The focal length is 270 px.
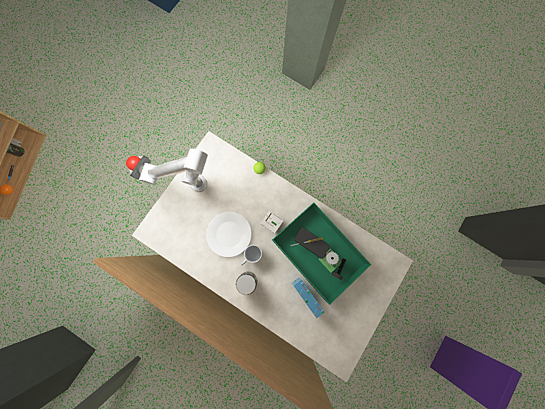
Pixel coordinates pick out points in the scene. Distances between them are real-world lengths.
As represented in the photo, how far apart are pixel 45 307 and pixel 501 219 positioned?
123.87 inches

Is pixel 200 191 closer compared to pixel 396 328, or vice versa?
pixel 200 191

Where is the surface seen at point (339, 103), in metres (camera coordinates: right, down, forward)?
(0.553, -0.828, 2.233)

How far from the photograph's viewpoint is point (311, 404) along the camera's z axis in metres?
1.107

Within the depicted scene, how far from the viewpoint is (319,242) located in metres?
1.254

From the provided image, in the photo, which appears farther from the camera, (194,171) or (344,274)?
(344,274)

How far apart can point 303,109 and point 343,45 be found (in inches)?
27.19

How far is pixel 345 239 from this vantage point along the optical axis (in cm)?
125.4

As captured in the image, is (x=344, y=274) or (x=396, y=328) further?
(x=396, y=328)

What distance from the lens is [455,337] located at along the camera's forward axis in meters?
1.953

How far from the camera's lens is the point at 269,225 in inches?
50.52

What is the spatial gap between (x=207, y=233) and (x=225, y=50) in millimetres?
1757

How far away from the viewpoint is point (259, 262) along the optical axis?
50.44 inches

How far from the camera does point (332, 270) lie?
4.045 feet

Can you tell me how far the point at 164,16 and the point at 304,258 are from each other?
240.0cm

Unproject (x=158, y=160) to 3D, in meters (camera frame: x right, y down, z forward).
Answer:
(-0.894, -0.344, 2.122)

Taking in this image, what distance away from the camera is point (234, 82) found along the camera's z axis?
2.245 m
